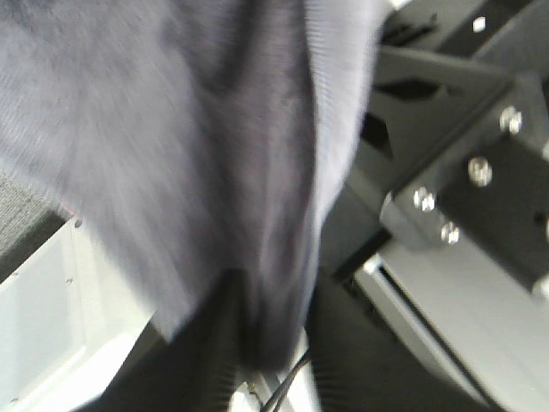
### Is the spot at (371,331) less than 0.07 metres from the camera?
No

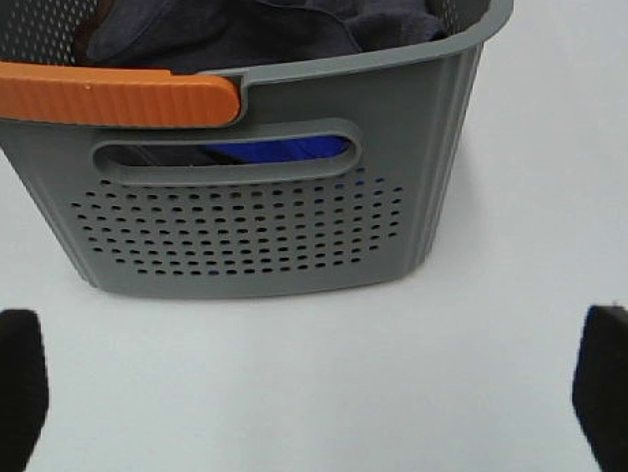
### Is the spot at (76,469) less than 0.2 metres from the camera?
No

